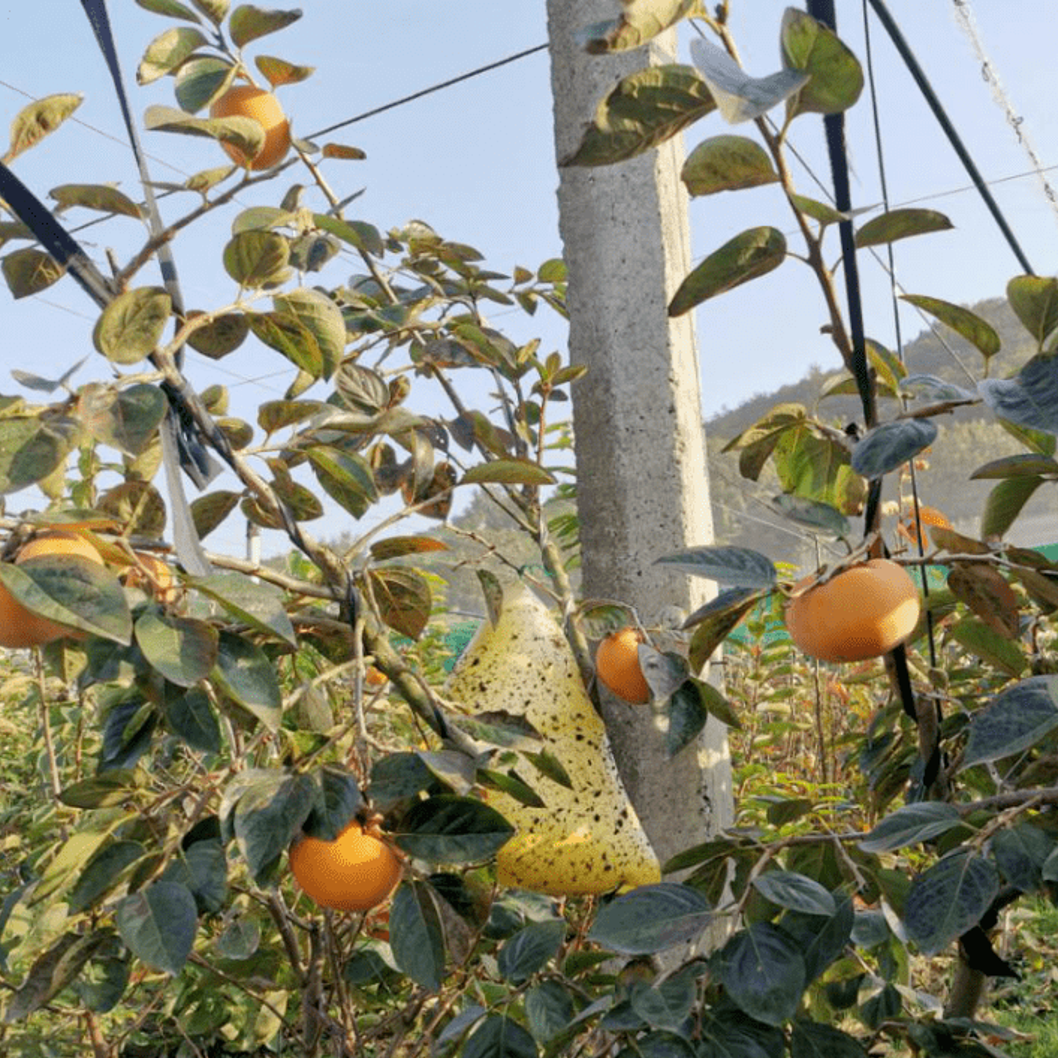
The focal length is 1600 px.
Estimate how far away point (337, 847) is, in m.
0.924
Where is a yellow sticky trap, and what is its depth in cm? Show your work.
Position in the image: (581, 747)
Edges: (506, 588), (597, 892)
Apparent span = sqrt((597 - 506)^2 + (892 - 588)^2) = 317 px
Actual span ≈ 22.2 cm
Depth = focal length * actual span / apparent span = 1600 * 22.2 / 317 = 112.1 cm
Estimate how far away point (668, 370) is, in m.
1.216
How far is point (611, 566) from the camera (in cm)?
122.5
